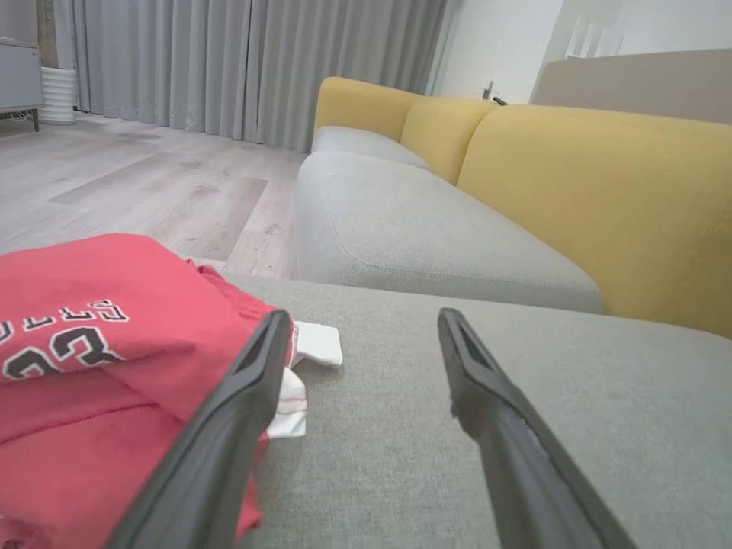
Estimate the camera's range to pixel (200, 430). (in m)

about 0.07 meters

What depth does the camera see pixel (271, 300) at? (in m)

about 0.36 meters

How far does the camera sit from pixel (13, 310)? (in m)

about 0.15 meters

How far is pixel (479, 97) from where the picture was taken? (in m)

about 2.27 meters

